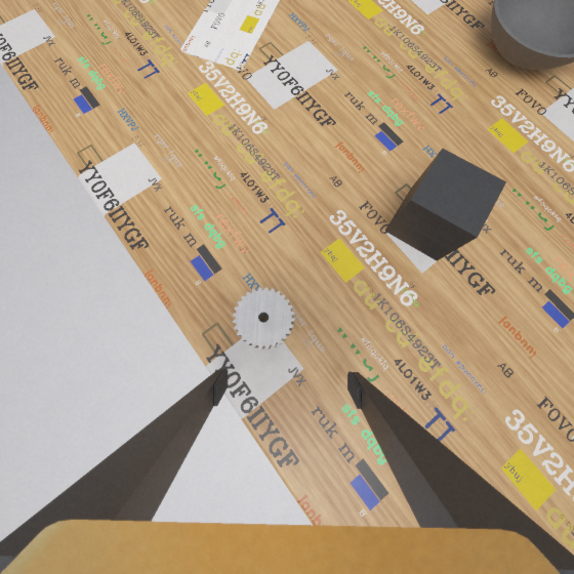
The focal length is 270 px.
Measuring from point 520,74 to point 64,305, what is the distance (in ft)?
3.944

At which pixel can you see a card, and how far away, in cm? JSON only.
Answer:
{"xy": [230, 31], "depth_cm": 22.6}

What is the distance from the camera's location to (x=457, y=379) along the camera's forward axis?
0.548 ft

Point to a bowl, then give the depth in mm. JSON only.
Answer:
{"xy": [535, 30], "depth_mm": 226}

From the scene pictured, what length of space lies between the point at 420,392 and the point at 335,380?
0.051m

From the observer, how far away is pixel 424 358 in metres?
0.170

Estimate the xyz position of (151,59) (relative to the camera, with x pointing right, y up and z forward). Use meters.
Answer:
(-0.108, 0.181, 0.219)

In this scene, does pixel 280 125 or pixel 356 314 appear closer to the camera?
pixel 356 314

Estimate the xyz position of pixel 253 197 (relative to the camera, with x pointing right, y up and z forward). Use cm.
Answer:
(-2.3, 6.3, 19.3)

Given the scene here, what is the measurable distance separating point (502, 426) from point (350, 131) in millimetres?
219

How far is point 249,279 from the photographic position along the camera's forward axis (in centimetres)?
18.0

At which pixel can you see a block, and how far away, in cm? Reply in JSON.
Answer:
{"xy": [446, 206], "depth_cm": 14.9}

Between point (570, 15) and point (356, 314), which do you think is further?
point (570, 15)

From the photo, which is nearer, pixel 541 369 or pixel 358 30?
pixel 541 369

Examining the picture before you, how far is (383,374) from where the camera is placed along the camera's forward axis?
0.548 ft

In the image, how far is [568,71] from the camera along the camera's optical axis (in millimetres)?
222

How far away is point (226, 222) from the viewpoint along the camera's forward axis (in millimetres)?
188

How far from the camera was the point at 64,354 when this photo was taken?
2.934ft

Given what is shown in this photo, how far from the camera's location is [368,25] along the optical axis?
0.231 metres

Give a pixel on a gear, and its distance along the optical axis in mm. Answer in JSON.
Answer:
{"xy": [269, 329], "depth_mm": 152}

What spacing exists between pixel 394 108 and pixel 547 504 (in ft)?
0.895
